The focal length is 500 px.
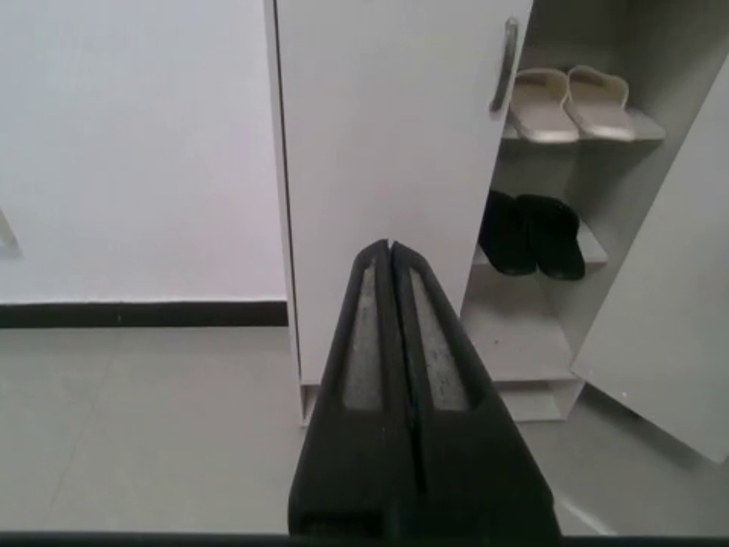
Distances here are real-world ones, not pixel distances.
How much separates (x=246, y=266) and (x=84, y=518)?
49.8 centimetres

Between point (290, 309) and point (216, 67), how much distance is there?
0.37 meters

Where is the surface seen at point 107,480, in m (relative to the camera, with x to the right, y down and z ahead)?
(-0.430, 0.346, 0.803)

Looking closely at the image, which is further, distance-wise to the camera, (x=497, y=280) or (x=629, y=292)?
(x=497, y=280)

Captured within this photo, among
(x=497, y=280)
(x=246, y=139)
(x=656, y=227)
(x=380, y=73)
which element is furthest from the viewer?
(x=497, y=280)

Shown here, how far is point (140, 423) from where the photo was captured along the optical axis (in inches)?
34.68

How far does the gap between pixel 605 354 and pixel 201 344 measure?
2.467 feet

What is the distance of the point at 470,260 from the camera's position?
647 mm

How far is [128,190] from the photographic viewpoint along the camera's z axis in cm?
83.4

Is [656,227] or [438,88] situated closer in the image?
[438,88]

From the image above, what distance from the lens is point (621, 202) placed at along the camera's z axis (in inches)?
28.15

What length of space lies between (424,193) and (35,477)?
790mm

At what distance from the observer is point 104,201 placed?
844 mm

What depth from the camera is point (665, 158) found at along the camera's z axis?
2.009ft

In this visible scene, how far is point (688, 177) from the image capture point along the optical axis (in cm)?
58.4

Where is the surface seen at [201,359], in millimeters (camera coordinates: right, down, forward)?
(-331, 173, 986)

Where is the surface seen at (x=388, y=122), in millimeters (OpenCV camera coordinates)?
(23, -154, 507)

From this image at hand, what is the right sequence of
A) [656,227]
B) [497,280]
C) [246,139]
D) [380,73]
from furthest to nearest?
[497,280] > [246,139] > [656,227] > [380,73]

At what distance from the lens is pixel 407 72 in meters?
0.48

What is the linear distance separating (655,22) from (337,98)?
0.45 m

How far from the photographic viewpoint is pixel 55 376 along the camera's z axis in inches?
37.16

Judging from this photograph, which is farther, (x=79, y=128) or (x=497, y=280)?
(x=497, y=280)

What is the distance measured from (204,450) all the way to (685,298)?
2.545 ft
